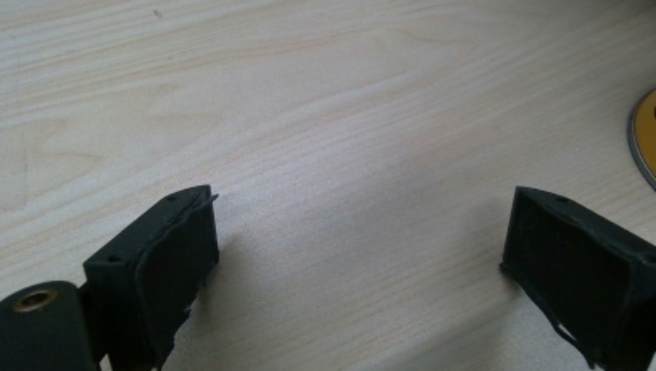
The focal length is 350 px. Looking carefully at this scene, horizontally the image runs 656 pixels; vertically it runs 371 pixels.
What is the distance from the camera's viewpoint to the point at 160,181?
11.5 cm

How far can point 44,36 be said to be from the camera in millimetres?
148

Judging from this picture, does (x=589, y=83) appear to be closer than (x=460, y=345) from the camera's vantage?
No

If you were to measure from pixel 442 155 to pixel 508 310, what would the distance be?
0.052m

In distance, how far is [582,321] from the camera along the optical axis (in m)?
0.066

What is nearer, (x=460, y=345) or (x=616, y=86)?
(x=460, y=345)

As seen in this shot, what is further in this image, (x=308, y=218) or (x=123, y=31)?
(x=123, y=31)

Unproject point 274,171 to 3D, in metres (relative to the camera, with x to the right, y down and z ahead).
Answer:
(-0.018, -0.005, 0.117)

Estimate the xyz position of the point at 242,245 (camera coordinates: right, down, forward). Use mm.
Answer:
(-25, 18, 105)

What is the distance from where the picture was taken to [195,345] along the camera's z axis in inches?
3.61

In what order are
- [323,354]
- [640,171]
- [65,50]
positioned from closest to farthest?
[323,354]
[640,171]
[65,50]

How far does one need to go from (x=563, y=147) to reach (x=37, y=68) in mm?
201

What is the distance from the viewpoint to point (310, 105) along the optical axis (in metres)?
0.130

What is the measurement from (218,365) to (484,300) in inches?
2.90

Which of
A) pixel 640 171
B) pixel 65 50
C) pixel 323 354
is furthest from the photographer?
pixel 65 50

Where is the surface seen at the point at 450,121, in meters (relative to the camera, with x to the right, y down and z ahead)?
(0.044, -0.023, 0.126)

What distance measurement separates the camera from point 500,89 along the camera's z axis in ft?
0.437

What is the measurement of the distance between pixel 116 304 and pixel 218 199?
0.179 ft

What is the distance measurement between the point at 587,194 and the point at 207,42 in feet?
0.499

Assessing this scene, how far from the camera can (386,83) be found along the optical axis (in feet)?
0.443

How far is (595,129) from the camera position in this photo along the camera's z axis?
0.124m

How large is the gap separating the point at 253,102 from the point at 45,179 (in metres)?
0.073

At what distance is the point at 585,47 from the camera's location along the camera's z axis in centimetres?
14.4
